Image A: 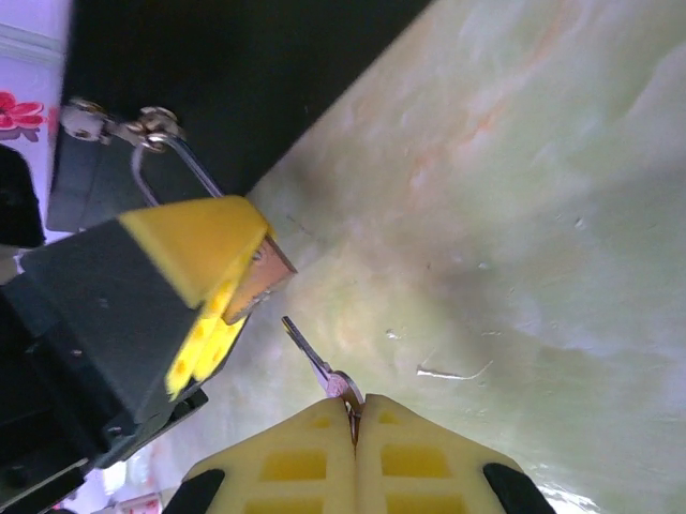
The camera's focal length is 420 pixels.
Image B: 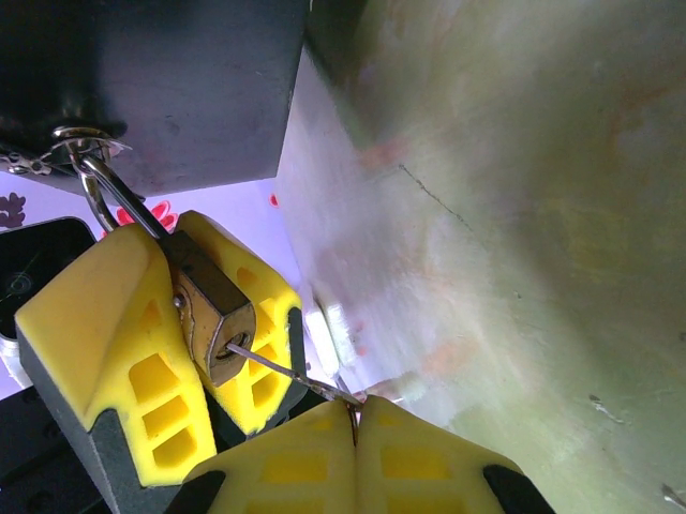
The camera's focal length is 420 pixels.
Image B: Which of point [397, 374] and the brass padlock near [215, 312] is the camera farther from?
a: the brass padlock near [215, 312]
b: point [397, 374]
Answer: b
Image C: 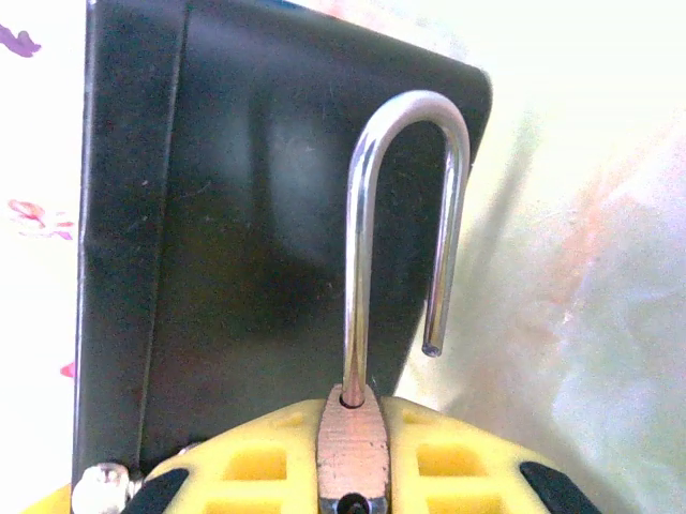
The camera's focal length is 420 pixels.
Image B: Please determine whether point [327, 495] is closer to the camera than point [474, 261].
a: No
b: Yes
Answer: b
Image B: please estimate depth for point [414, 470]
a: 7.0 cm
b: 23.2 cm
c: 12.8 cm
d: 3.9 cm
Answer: a
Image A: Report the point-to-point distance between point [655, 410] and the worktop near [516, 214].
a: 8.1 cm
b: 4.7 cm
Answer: b
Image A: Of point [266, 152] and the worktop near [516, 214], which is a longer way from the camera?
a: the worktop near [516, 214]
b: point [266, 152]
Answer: b
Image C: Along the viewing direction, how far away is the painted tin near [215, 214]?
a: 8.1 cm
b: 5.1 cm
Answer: a
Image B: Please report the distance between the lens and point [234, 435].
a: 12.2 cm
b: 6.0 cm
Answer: a
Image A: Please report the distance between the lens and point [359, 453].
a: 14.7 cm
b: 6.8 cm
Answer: b
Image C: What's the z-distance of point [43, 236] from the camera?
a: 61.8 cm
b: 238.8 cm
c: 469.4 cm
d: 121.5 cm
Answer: a
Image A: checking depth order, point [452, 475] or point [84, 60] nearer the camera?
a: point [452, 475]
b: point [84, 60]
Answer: a
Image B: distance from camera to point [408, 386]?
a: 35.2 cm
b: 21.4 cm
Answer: b
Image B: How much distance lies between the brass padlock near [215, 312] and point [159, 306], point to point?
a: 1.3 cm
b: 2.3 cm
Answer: a
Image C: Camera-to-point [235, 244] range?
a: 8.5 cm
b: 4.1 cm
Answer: a
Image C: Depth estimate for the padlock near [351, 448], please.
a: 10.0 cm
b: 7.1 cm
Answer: b
